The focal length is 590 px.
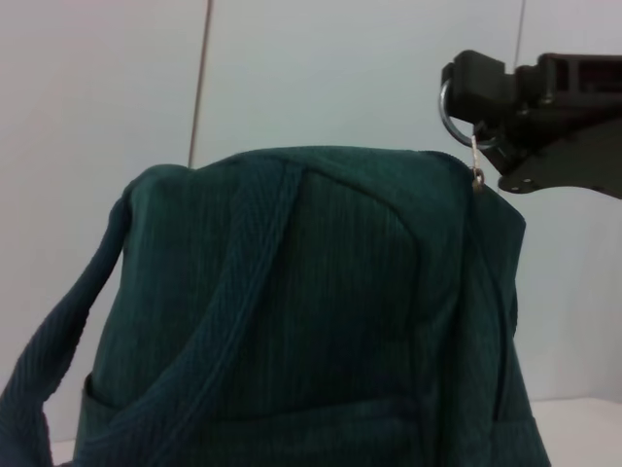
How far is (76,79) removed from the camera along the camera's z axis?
1.417 feet

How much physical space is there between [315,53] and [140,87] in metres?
0.163

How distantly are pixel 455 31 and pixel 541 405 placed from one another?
0.445m

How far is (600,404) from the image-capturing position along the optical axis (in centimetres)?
75.6

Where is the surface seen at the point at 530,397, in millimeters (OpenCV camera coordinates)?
(279, 200, 741)

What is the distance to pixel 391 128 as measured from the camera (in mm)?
579

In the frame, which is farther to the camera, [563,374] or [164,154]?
[563,374]

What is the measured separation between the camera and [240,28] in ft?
1.622

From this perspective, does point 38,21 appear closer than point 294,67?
Yes

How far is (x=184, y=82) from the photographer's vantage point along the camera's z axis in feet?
1.549

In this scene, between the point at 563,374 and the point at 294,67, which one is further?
the point at 563,374

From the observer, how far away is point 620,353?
82.4 centimetres

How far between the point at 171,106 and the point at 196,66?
39 millimetres

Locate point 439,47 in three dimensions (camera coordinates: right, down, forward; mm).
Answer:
(136, -192, 604)

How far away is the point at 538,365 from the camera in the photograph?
736mm

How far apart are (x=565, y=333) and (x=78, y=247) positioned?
0.598 m

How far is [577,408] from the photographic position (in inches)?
28.62
